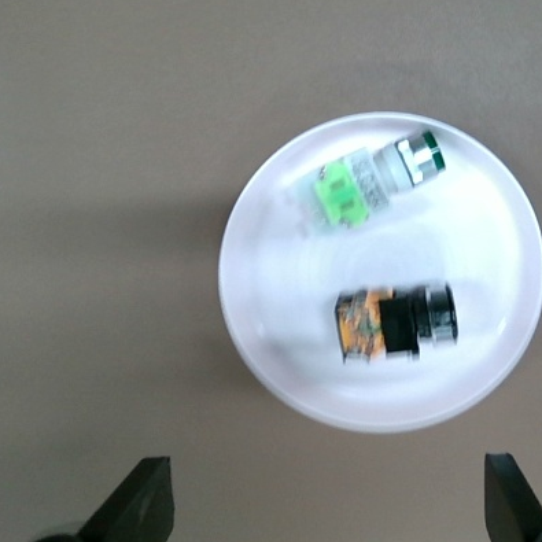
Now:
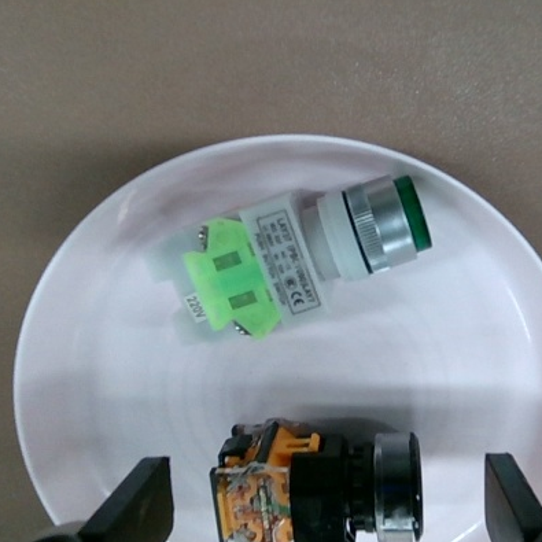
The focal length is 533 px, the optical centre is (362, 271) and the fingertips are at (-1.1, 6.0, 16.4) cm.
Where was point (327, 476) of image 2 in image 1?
[400, 307]
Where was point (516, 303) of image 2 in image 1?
[500, 204]
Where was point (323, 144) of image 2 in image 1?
[379, 118]
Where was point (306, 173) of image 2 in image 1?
[373, 135]
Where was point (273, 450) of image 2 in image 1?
[367, 299]
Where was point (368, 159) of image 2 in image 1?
[406, 124]
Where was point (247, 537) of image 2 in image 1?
[358, 347]
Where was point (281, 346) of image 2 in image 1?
[365, 240]
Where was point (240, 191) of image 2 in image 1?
[338, 150]
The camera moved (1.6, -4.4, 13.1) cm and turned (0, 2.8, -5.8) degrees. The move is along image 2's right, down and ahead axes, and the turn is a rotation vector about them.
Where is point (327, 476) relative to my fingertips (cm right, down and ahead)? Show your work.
Match in image 1: (400, 307)
Lens distortion: small
Corrected for the turn = (400, 307) rotated by (0, -2.8, 5.8) degrees = (370, 309)
Disparity in y = 309 - 476 = -167 px
Pixels from centre = 309 - 271 = 38 px
Depth = (focal length * move down - pixels from centre * move ahead) / disparity = (533 * (-4.4) - 38 * 13.1) / (-167) = (-2345.2 - 497.8) / (-167) = -2843 / (-167) = 17.0 cm
Right of the camera = (x - centre x) * depth / focal length = (327 - 362) * 17.0 / 533 = -1.1 cm
Down from the camera = (y - centre y) * depth / focal length = (476 - 271) * 17.0 / 533 = 6.5 cm
Offset = (right, down, depth) - fingertips = (-1.1, 6.5, 17.0) - (-1.1, 6.0, 16.4) = (0.0, 0.5, 0.6) cm
Between the fingers? maybe
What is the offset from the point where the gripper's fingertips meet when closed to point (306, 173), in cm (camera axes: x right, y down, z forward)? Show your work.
Match in image 1: (373, 135)
Lens distortion: small
Corrected for the turn = (373, 135) rotated by (0, -2.8, 5.8) degrees = (361, 136)
Disparity in x = 361 - 306 = 55 px
Pixels from centre = 361 - 362 = -1 px
Depth = (focal length * move right - pixels from centre * move ahead) / disparity = (533 * 1.6 - (-1) * 13.1) / 55 = (852.8 - (-13.1)) / 55 = 865.9 / 55 = 15.7 cm
Right of the camera = (x - centre x) * depth / focal length = (306 - 362) * 15.7 / 533 = -1.6 cm
Down from the camera = (y - centre y) * depth / focal length = (173 - 271) * 15.7 / 533 = -2.9 cm
Offset = (right, down, depth) - fingertips = (-1.6, -2.9, 15.7) - (-1.1, 6.0, 16.4) = (-0.5, -8.9, -0.7) cm
Between the fingers? no
